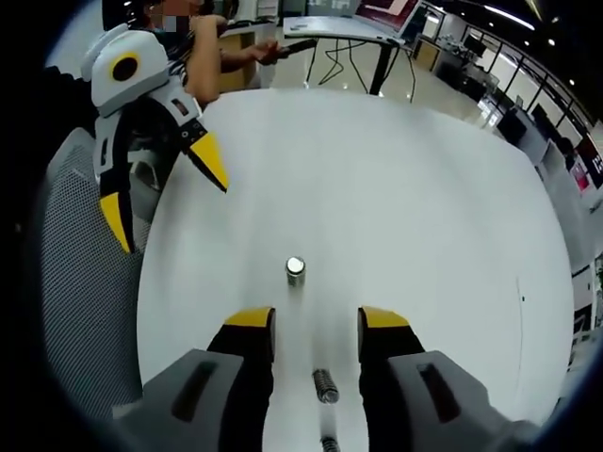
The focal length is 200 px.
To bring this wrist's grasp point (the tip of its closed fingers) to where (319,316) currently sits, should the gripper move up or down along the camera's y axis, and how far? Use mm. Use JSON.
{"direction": "down", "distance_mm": 27}

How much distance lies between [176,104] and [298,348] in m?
0.252

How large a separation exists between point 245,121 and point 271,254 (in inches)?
9.69

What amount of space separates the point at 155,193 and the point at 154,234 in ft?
0.210

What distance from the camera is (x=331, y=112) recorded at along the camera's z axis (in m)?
0.329

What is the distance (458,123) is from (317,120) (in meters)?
0.410

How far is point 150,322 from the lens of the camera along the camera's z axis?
15.2cm

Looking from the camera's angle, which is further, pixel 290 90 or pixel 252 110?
pixel 290 90

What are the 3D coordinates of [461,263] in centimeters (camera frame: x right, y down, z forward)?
(20.5, 5.3, 20.8)

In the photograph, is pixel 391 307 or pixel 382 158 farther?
pixel 382 158

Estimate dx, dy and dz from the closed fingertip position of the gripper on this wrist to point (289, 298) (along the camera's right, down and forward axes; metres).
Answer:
(-0.023, 0.010, 0.058)

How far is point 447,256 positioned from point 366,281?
12.2 cm

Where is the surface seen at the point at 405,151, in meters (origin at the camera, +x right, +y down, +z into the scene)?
(0.163, -0.123, 0.294)

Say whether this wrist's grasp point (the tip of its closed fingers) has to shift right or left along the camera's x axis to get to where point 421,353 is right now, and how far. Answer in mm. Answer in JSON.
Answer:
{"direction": "right", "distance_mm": 40}

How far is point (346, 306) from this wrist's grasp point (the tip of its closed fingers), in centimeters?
6.8

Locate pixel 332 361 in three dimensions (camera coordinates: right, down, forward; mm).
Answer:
(22, 130, 155)

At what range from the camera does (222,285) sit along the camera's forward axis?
0.183 metres

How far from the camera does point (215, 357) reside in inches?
2.23

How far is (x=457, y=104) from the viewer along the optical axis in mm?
2178

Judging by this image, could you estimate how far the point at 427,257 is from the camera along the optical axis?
210mm

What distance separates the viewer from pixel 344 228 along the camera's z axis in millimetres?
222

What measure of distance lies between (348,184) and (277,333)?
0.637ft

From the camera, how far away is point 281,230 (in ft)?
0.710

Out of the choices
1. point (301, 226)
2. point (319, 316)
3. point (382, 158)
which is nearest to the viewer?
point (319, 316)

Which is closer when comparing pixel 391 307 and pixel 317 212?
pixel 391 307

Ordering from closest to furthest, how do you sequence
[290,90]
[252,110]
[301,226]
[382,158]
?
[301,226] → [382,158] → [252,110] → [290,90]

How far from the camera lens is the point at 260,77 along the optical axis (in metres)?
1.792
